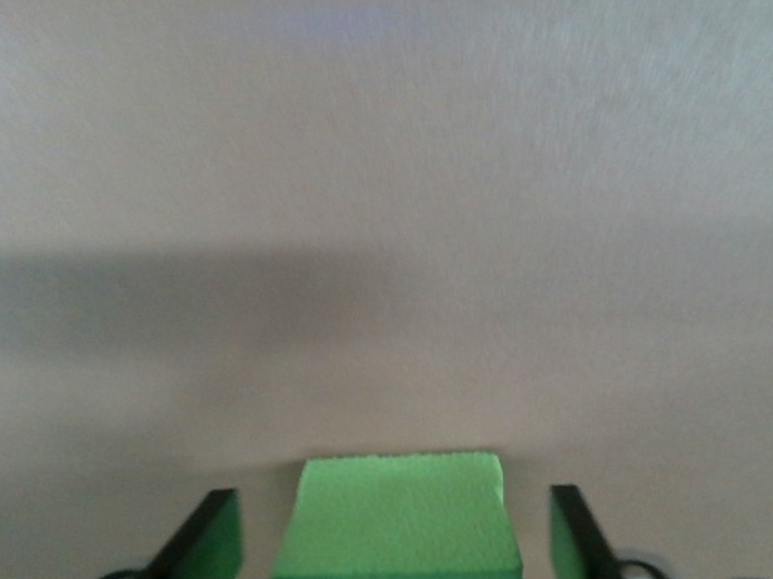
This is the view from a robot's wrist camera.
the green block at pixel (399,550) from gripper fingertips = 2.4 centimeters
